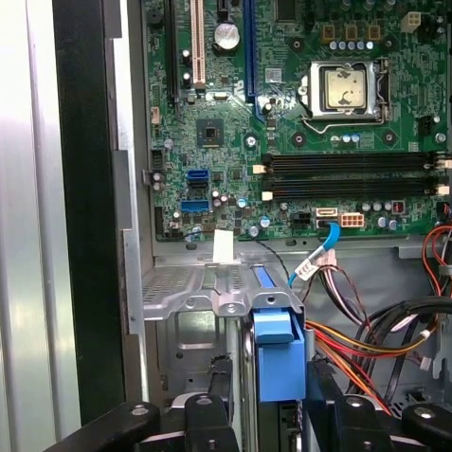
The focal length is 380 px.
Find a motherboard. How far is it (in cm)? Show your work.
Pixel: (298, 113)
Endpoints: (149, 121), (446, 113)
Apparent span = sqrt((446 - 149)**2 + (121 - 113)**2) = 297 px
True span ~ 24.4 cm
Distance from the camera = focal length * true span / apparent span = 380 * 24.4 / 297 = 31.2 cm
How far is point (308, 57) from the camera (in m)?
0.300
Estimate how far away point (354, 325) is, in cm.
32.8
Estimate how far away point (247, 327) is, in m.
0.176
